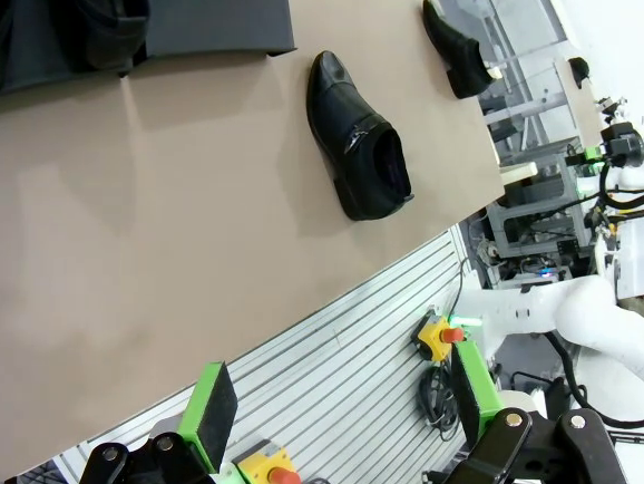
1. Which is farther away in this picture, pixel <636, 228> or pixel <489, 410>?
pixel <636, 228>
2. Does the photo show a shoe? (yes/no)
Yes.
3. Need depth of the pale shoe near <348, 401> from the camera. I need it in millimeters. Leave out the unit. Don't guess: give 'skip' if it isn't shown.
skip
